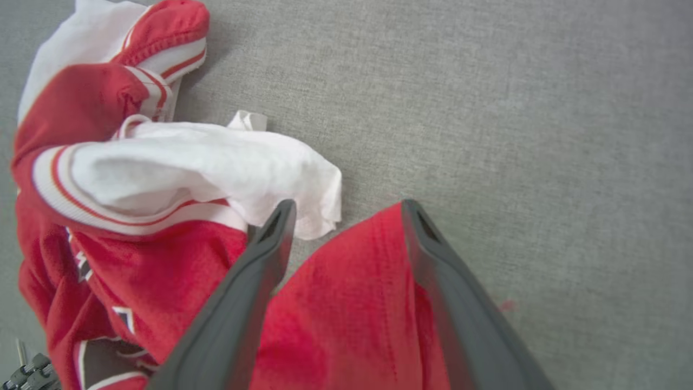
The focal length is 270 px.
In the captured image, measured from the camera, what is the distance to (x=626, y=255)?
0.126m

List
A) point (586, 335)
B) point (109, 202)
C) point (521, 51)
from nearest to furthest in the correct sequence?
1. point (109, 202)
2. point (586, 335)
3. point (521, 51)

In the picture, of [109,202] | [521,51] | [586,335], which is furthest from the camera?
[521,51]

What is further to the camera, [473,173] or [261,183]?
[473,173]

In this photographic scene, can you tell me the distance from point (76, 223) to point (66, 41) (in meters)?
0.136

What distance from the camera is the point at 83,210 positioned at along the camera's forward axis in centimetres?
9.5

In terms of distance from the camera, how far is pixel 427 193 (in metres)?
0.141

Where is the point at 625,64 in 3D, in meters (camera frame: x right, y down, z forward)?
(0.160, -0.072, 0.141)

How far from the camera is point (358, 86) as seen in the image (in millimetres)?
154

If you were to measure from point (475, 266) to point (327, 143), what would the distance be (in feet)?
0.337

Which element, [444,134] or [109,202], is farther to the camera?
[444,134]

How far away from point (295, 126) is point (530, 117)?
130mm

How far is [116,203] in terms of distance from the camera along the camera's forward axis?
0.099 meters

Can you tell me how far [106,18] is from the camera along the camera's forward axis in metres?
0.160

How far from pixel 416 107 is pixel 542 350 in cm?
14.2

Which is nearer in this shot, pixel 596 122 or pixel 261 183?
pixel 261 183

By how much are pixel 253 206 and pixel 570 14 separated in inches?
8.31

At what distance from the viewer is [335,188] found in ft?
0.404

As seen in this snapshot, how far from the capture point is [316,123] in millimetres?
154

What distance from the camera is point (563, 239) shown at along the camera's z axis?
5.14 inches

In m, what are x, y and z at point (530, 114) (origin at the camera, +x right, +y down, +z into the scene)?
(0.101, -0.042, 0.140)

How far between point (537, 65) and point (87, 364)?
0.907 feet

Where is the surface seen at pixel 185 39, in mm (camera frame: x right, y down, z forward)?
(-93, -88, 150)
